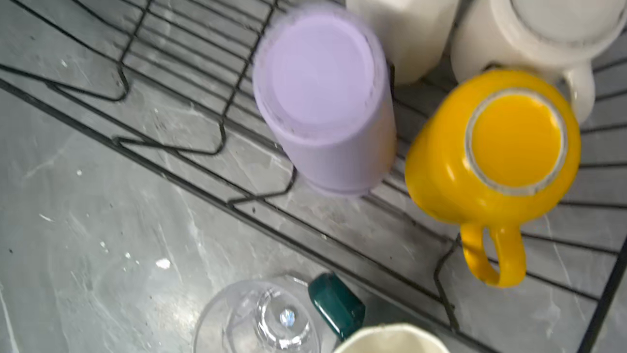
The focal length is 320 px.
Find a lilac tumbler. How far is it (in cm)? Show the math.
Pixel: (322, 93)
Edge pixels: (260, 111), (389, 93)
Size in the image = sqrt((389 - 260)^2 + (111 - 93)^2) = 130 px
True size: about 5.8 cm
Distance = focal length * true size / size in the image = 320 * 5.8 / 130 = 14.3 cm
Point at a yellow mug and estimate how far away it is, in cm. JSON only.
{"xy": [493, 155], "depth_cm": 16.7}
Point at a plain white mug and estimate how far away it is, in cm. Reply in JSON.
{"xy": [547, 12], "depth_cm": 18.5}
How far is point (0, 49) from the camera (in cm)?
32.8
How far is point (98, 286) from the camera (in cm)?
30.8
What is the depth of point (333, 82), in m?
0.143
